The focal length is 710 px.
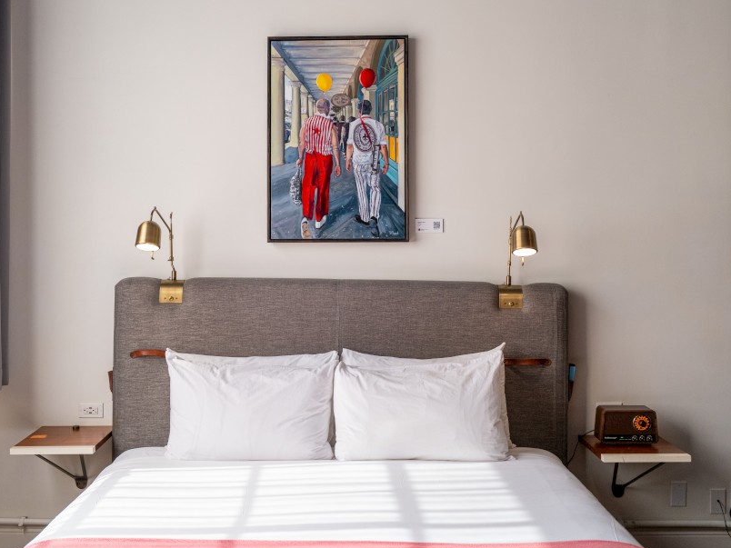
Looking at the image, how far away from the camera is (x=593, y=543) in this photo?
182cm

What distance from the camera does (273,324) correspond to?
281 centimetres

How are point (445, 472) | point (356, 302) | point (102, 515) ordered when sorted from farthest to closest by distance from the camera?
point (356, 302) > point (445, 472) > point (102, 515)

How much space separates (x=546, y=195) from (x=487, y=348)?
0.68m

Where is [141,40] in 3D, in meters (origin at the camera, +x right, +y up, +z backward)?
(-0.93, 0.96, -2.90)

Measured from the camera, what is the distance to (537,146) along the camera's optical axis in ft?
9.58

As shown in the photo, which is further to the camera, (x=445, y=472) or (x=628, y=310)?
(x=628, y=310)

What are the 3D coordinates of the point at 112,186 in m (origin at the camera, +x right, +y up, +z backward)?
(-1.05, 0.36, -2.91)

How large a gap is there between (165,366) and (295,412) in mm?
630

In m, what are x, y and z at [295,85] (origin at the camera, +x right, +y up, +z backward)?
(-0.29, 0.77, -2.88)

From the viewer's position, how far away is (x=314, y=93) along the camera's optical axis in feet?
9.46

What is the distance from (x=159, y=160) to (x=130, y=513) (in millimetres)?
1479

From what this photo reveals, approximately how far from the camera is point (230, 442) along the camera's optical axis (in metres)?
2.48

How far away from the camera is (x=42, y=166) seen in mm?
2903

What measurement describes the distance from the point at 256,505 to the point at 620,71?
220 cm

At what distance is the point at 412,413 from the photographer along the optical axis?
2478mm

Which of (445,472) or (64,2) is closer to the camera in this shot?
(445,472)

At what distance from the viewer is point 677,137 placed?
2.93m

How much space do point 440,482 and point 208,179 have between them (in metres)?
1.52

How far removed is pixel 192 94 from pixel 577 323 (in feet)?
6.07

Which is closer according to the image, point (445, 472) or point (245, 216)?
point (445, 472)

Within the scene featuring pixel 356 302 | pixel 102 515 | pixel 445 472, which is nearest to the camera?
pixel 102 515

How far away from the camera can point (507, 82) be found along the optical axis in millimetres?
2911
